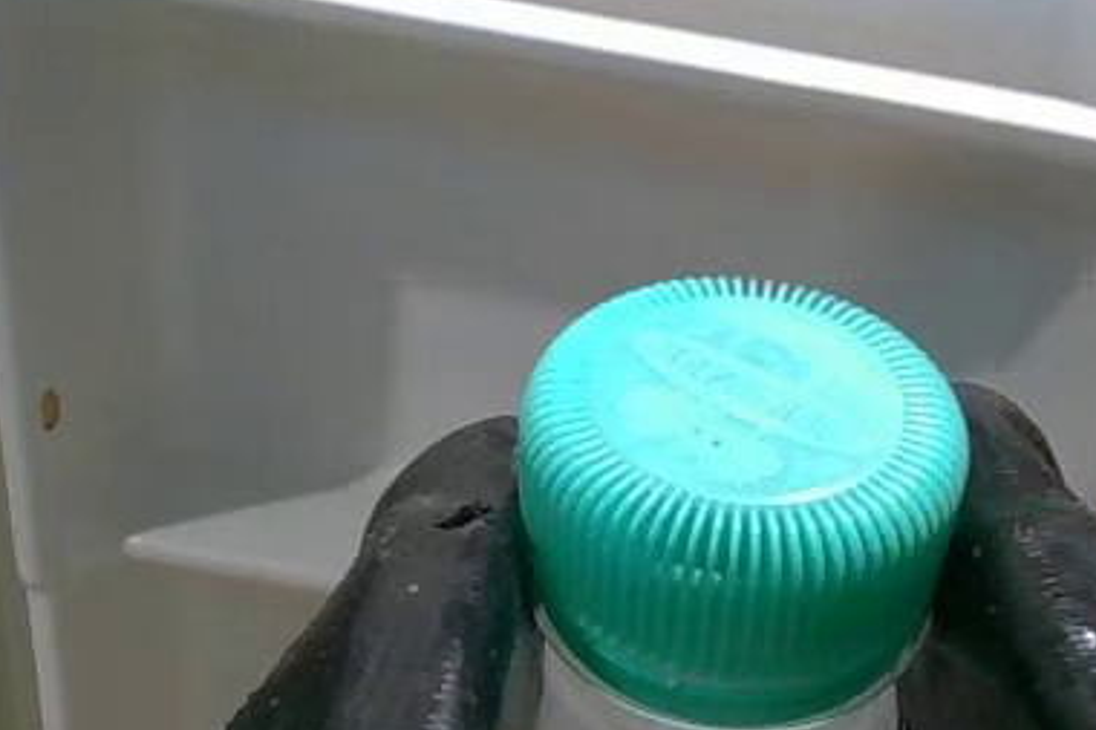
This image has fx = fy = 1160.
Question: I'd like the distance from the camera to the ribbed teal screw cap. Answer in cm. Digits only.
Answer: 7

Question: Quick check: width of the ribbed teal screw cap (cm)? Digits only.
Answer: 3

